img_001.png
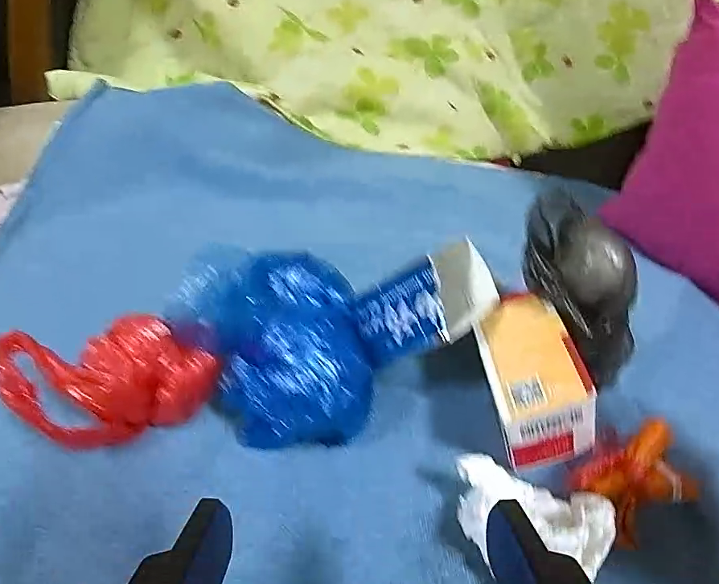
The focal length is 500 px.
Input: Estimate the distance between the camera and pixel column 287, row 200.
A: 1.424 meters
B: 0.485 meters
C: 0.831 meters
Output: B
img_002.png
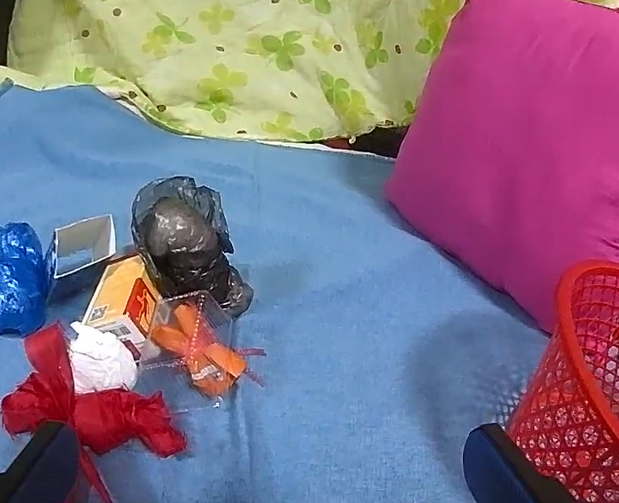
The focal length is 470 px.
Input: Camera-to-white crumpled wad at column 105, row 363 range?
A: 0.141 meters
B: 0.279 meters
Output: B
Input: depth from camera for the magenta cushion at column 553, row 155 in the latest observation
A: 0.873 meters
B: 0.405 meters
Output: B
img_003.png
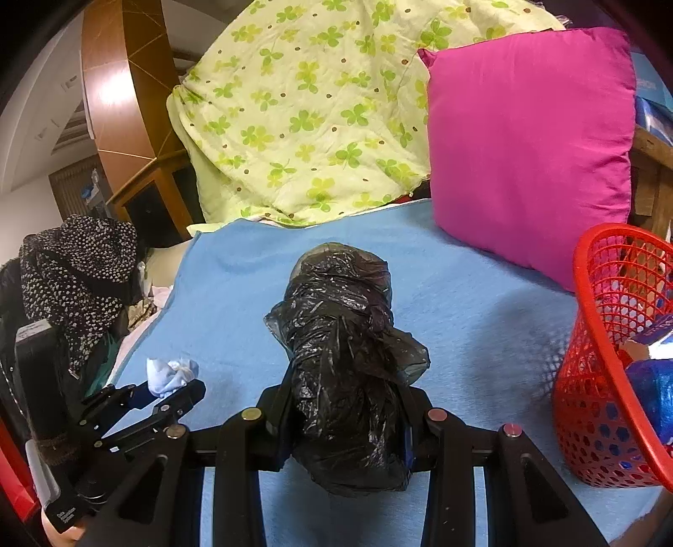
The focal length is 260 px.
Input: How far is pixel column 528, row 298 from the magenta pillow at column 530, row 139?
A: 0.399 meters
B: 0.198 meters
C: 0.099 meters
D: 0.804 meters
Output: B
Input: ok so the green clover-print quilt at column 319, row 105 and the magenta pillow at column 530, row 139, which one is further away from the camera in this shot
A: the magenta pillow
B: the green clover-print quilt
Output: B
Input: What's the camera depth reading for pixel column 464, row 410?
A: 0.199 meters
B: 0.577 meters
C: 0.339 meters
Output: A
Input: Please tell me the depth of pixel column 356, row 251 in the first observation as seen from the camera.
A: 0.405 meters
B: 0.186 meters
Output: A
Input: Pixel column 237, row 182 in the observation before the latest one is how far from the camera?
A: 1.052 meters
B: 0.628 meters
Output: B
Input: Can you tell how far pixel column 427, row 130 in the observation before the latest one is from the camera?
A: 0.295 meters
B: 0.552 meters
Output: B
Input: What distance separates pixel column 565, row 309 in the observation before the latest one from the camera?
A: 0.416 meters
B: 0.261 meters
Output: B
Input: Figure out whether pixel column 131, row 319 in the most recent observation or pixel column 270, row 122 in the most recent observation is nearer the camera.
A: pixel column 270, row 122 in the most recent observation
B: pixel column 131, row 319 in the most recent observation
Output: B
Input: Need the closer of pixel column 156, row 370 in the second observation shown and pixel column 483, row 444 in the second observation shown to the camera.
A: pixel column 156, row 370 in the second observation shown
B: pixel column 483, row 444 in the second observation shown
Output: B
